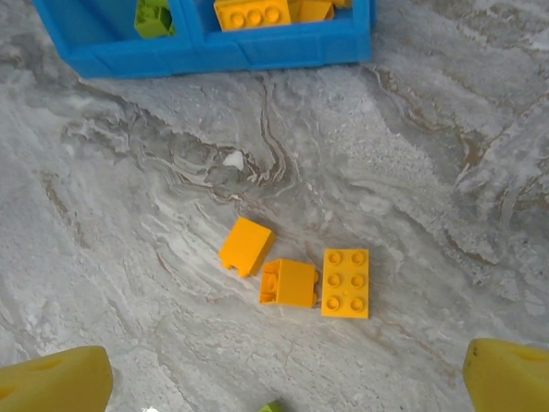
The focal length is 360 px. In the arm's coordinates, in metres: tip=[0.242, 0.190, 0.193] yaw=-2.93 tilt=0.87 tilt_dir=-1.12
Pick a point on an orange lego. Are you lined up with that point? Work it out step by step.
Orange lego: pixel (344, 293)
Spot straight below the gripper: (355, 367)
Error right in the image ~ 0.000 m
Error up in the image ~ 0.047 m
Image right, in the arm's axes = (cos(yaw), sin(yaw)) = (cos(-2.93), sin(-2.93)) = (-0.978, -0.210)
Image up, in the arm's axes = (-sin(yaw), cos(yaw)) = (0.210, -0.978)
Move = error right * image right + error up * image up = 0.000 * (-0.978, -0.210) + 0.047 * (0.210, -0.978) = (0.010, -0.046) m
Target = tip + move = (0.242, 0.190) + (0.010, -0.046) = (0.252, 0.144) m
Distance to move = sqrt(0.010**2 + (-0.046)**2) = 0.047 m
Lined up (within 0.02 m)? 0.047 >= 0.02, so no
